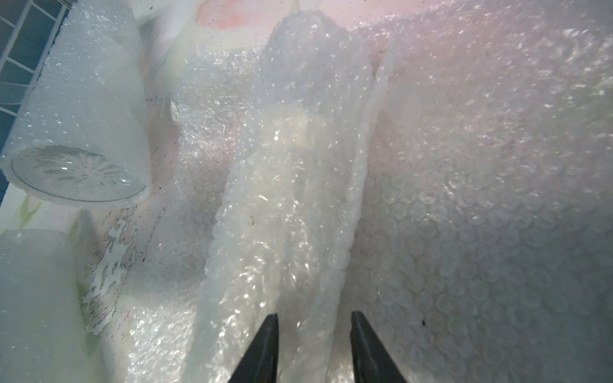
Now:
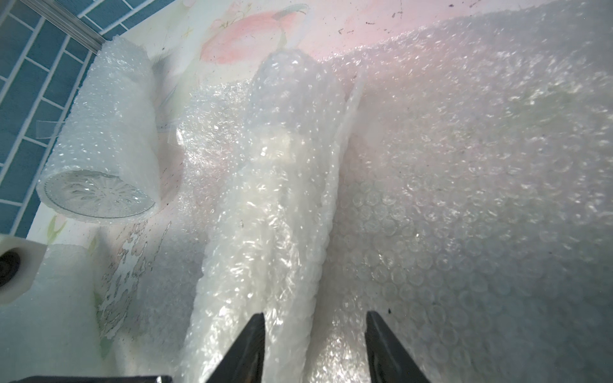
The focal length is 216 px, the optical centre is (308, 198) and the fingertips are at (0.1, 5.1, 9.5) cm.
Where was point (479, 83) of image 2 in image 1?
[536, 67]
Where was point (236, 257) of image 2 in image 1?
[246, 260]
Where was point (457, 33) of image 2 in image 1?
[512, 4]
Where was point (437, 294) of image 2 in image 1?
[481, 307]
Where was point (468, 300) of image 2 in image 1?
[518, 316]
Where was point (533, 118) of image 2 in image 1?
[600, 111]
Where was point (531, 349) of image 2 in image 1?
[589, 374]
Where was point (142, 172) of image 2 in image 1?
[130, 151]
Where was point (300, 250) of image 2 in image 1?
[320, 253]
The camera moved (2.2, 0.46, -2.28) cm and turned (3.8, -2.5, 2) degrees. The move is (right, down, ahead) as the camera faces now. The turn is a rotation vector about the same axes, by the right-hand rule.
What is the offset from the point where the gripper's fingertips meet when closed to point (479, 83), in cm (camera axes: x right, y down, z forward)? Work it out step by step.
In image 1: (536, 67)
Lens distortion: small
With the camera's turn undone = (536, 67) rotated by (-3.8, 2.5, -2) degrees = (543, 72)
Shift in x = 543 - 479 = 64 px
Pixels from centre = 543 - 308 = 235 px
Depth = (focal length × move right - pixels from centre × move ahead) / shift = (216 × 2.2 - 235 × (-2.28)) / 64 = (475.2 - (-535.8)) / 64 = 1011 / 64 = 15.8 cm
Right of the camera ≈ 12.5 cm
Down from the camera ≈ -7.9 cm
Offset = (right, down, depth) - fingertips = (12.5, -7.9, 15.8) - (0.1, 5.1, 9.5) = (12.4, -13.0, 6.3) cm
Is that point where the fingertips would close? no
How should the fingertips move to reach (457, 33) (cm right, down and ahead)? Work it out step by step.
In image 1: (512, 4)
Lens distortion: small
With the camera's turn undone = (512, 4) rotated by (-3.8, 2.5, -2) degrees = (511, 14)
Shift in x = 511 - 457 = 54 px
Pixels from centre = 511 - 308 = 203 px
Depth = (focal length × move right - pixels from centre × move ahead) / shift = (216 × 2.2 - 203 × (-2.28)) / 54 = (475.2 - (-462.84)) / 54 = 938.04 / 54 = 17.4 cm
Right of the camera ≈ 12.0 cm
Down from the camera ≈ -12.5 cm
Offset = (right, down, depth) - fingertips = (12.0, -12.5, 17.4) - (0.1, 5.1, 9.5) = (11.9, -17.6, 7.9) cm
Is that point where the fingertips would close? no
